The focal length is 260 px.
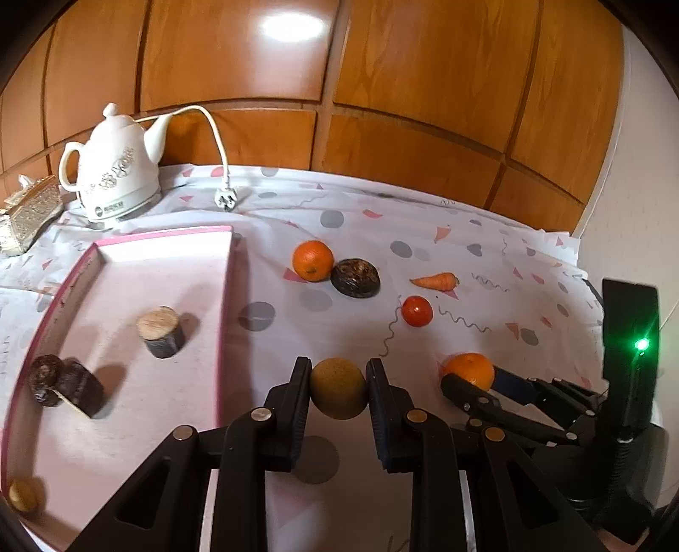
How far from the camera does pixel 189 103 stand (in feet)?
1.040

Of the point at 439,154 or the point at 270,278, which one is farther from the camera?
the point at 439,154

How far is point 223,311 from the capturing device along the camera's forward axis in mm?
170

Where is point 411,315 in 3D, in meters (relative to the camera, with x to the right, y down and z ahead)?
(0.067, 0.017, 0.227)

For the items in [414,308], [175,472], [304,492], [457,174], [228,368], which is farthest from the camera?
[457,174]

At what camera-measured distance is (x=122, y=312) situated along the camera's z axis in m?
0.174

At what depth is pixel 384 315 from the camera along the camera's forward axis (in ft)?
0.779

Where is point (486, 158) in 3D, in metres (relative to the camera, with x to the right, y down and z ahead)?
(0.306, -0.282, 0.416)

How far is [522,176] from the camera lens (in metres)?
0.432

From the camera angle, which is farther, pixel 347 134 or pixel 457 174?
pixel 457 174

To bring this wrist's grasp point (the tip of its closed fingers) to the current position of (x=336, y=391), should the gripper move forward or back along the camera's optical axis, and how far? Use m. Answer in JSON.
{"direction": "back", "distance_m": 0.029}

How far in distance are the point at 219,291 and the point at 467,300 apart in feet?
0.876

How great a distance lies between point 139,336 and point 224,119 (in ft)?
1.300

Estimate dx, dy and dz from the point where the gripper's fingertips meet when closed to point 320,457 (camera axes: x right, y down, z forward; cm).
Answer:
(-1.0, 6.1, 0.2)

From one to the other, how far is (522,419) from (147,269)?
33.1cm

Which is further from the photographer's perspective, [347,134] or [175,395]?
[347,134]

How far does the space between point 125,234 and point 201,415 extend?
0.927 feet

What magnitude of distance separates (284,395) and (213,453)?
0.035 metres

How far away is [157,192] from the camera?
337 millimetres

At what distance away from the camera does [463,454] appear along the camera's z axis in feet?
0.203

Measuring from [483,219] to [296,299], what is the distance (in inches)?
17.83

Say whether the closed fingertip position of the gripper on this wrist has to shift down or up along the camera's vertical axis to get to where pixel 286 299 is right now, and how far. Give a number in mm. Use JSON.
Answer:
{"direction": "up", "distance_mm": 32}

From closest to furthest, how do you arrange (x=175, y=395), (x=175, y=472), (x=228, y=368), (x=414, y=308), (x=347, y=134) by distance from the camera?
(x=175, y=472) → (x=175, y=395) → (x=228, y=368) → (x=414, y=308) → (x=347, y=134)

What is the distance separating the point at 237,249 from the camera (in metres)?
0.261

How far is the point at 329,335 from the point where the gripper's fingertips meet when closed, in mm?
76

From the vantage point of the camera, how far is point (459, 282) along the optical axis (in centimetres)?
30.7

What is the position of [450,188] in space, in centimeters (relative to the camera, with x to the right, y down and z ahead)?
(23.2, -22.0, 46.6)
